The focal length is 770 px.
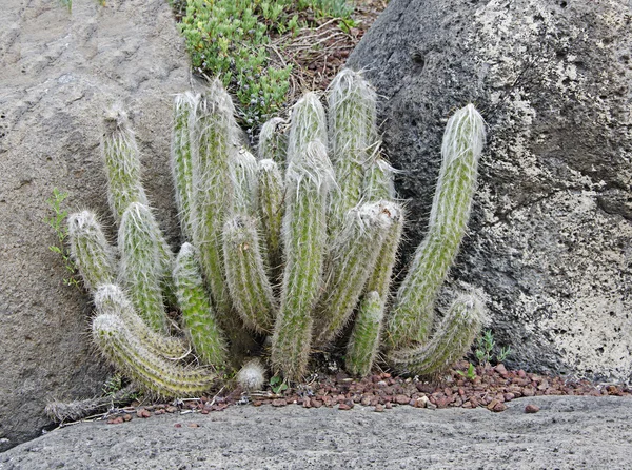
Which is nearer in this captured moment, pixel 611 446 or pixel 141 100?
pixel 611 446

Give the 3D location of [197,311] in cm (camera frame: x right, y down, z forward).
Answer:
(-60, 39, 388)

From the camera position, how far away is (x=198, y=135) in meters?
3.67

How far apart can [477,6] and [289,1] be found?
226 centimetres

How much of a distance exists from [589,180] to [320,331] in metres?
1.68

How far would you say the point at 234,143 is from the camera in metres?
3.96

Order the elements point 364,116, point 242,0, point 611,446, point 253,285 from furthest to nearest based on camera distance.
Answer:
point 242,0, point 364,116, point 253,285, point 611,446

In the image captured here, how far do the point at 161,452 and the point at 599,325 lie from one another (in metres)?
2.48

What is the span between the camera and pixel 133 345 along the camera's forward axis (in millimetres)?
3559

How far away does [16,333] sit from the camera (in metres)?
4.06

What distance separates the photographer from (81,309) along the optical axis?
4270mm

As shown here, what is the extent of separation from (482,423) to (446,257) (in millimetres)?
939

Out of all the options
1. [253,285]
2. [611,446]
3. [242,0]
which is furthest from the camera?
[242,0]

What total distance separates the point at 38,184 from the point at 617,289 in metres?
3.30

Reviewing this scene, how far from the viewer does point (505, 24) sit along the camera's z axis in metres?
4.21

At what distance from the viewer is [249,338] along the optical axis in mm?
4043

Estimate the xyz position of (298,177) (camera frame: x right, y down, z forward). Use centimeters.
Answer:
(-8, -26, 340)

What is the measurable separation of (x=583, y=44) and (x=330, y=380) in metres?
2.23

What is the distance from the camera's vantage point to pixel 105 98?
4.75m

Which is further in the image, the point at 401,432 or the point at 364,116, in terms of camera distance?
the point at 364,116

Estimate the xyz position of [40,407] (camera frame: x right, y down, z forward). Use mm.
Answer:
(-1456, 910, 4047)

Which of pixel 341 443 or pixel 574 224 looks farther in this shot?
pixel 574 224

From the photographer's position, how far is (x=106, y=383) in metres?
4.03
